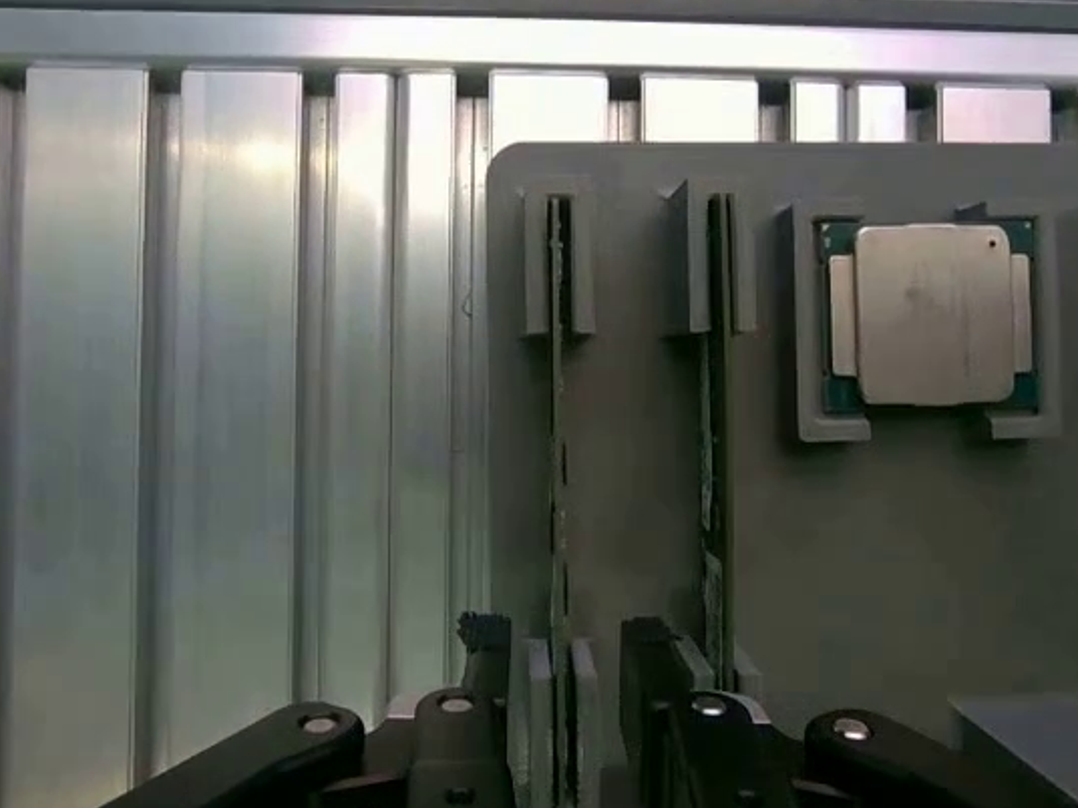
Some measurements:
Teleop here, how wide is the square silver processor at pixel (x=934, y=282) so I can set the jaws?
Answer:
around 1.5 in
